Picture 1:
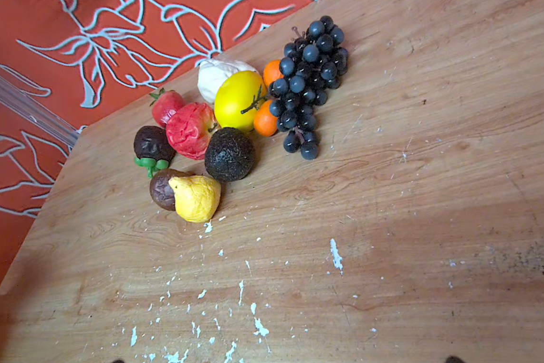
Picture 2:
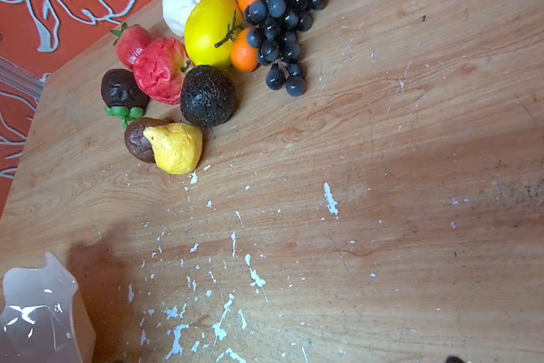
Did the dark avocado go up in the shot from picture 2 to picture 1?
No

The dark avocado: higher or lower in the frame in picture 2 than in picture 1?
Higher

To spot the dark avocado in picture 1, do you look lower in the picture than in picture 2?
Yes

